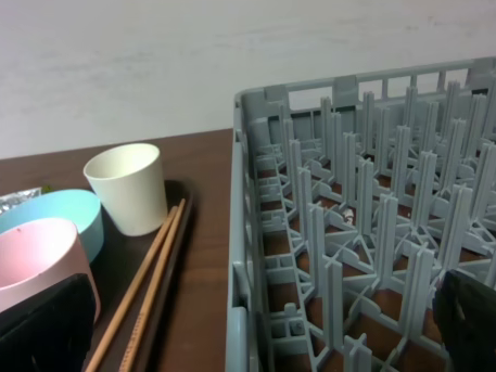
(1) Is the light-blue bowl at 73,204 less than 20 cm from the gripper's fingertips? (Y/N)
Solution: N
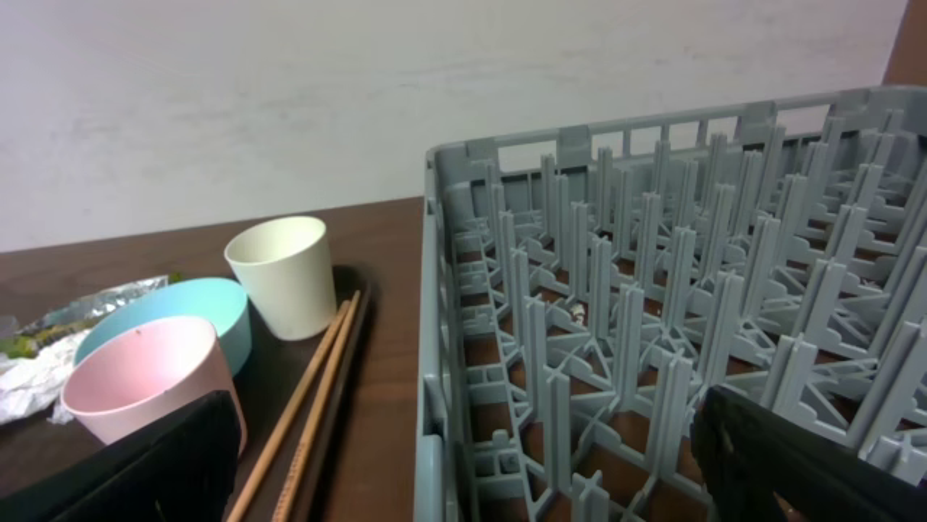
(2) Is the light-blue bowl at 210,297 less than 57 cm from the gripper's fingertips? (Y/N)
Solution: Y
